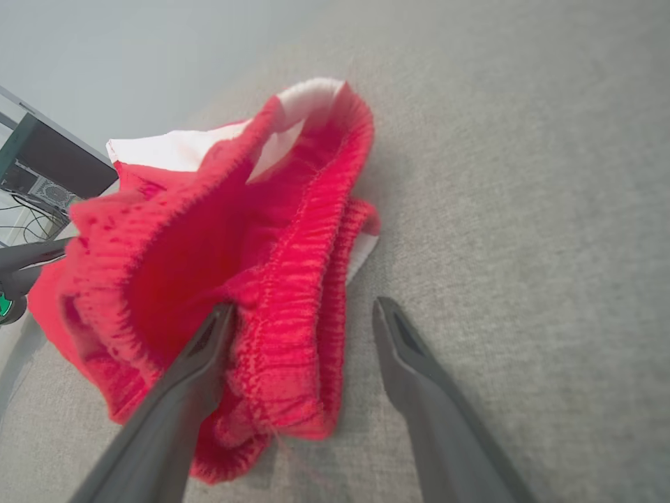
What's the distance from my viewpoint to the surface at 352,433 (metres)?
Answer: 0.090 metres or so.
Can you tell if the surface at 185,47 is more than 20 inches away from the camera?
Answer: yes
